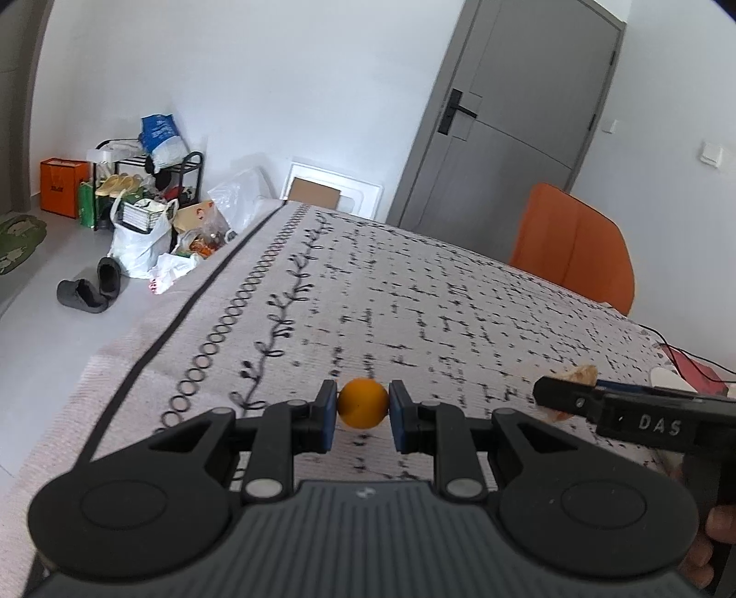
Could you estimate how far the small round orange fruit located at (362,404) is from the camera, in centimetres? Maybe 12.9 centimetres.
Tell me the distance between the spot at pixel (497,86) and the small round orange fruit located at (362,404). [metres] Just about 1.720 metres.
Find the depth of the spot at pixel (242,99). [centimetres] Around 137.3 centimetres.
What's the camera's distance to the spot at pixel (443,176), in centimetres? About 155.4 centimetres from the camera.
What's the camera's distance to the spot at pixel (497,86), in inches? It's about 51.1 inches away.
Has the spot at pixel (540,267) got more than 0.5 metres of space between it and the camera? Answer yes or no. yes
